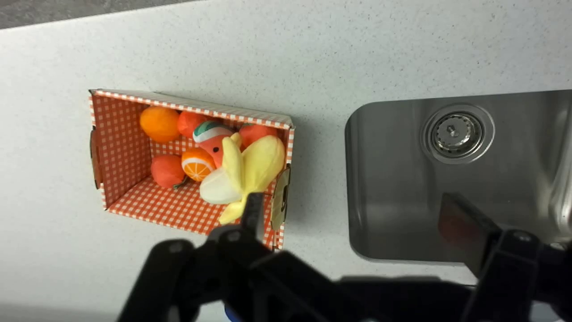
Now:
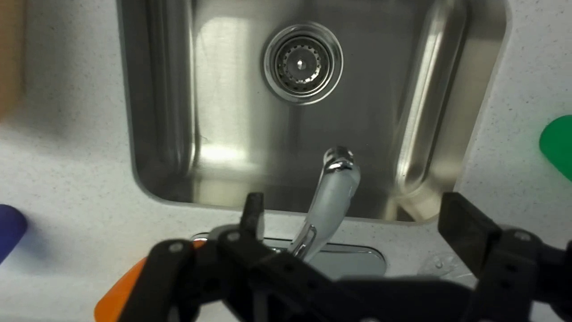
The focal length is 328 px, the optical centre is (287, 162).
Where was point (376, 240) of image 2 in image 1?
hidden
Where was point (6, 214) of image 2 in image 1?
hidden
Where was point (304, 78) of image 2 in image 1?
[456, 142]
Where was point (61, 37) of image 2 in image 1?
[306, 161]
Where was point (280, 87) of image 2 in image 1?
[438, 154]
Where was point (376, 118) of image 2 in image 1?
[530, 169]
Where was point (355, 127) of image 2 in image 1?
[509, 178]
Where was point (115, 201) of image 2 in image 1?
[336, 261]
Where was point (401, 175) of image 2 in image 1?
[562, 217]
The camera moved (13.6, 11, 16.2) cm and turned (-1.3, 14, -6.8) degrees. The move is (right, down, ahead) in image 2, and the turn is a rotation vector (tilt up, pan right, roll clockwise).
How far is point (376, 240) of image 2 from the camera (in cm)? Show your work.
Match in image 1: hidden, so can't triangulate
Depth ≈ 41.9 cm
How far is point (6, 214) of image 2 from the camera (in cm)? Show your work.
Match in image 1: hidden, so can't triangulate
Depth ≈ 39.7 cm
